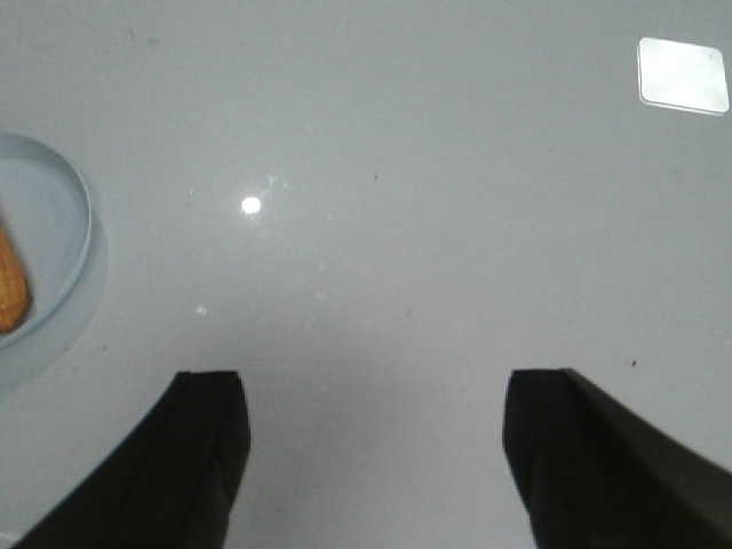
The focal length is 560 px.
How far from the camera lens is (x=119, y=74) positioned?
463mm

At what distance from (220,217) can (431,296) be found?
0.162m

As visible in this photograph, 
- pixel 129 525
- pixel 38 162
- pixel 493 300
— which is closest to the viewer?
pixel 129 525

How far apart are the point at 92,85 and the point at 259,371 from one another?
27.8cm

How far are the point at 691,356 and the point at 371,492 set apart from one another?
229mm

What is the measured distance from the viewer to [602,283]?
39.7 cm

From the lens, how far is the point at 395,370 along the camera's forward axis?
0.363 m

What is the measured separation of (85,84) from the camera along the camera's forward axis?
1.502ft

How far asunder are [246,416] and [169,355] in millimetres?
273

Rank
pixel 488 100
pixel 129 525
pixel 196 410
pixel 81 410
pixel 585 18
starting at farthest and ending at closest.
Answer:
pixel 585 18 > pixel 488 100 > pixel 81 410 > pixel 196 410 > pixel 129 525

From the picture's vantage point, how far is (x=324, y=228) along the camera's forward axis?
40.7 cm

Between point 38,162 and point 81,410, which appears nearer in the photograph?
point 81,410

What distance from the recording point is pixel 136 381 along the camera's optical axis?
354 millimetres

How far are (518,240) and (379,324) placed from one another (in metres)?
0.121

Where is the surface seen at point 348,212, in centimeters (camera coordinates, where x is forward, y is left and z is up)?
(41.4, 1.0, 3.6)

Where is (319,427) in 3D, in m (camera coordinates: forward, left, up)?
(0.346, 0.026, -0.102)

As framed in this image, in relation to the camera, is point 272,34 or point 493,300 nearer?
point 493,300

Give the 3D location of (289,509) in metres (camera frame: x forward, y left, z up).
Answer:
(0.325, 0.041, -0.142)

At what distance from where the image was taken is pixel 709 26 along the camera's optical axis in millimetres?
520

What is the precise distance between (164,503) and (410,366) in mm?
296

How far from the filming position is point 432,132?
0.450m

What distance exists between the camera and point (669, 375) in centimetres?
36.9

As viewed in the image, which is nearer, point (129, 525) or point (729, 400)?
point (129, 525)
